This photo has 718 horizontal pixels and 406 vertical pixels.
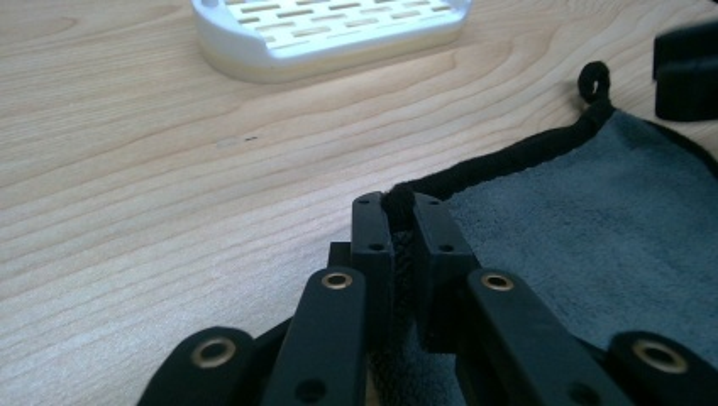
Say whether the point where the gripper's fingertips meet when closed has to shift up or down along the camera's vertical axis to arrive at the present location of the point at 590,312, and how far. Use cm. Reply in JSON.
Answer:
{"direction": "down", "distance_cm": 2.8}

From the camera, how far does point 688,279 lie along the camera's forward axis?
138mm

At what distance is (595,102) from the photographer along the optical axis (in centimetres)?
20.4

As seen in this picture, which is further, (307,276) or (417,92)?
(417,92)

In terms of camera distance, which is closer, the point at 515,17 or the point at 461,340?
the point at 461,340

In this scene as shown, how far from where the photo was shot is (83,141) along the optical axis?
14.4 centimetres

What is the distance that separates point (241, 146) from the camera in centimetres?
15.5

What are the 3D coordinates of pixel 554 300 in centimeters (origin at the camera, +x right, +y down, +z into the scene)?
(6.4, 3.2, 12.0)

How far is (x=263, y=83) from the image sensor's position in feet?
0.592

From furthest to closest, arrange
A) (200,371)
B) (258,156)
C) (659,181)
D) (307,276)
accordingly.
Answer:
(659,181) → (258,156) → (307,276) → (200,371)

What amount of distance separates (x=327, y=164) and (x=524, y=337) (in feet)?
0.371

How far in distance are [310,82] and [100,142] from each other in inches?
3.78

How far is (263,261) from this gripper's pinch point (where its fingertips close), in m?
0.046

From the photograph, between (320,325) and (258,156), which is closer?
(320,325)

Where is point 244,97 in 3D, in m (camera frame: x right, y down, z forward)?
(-0.054, -0.050, 0.172)

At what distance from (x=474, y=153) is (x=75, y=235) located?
162mm

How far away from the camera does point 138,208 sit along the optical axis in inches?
5.12

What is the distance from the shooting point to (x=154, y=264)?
0.119m

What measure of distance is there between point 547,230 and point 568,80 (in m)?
0.130

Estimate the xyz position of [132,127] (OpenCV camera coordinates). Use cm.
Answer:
(-9.4, -3.2, 15.2)

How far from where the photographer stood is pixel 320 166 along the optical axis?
155 mm

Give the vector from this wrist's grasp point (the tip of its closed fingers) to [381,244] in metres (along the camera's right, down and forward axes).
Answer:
(-0.005, 0.002, -0.031)

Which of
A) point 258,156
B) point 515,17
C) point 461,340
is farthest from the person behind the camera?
point 515,17

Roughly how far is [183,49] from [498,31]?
200 mm

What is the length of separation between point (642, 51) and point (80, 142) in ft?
1.152

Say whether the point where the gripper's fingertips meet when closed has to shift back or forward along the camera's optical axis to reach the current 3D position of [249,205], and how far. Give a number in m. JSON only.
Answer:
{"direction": "forward", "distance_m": 0.025}

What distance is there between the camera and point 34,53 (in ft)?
0.554
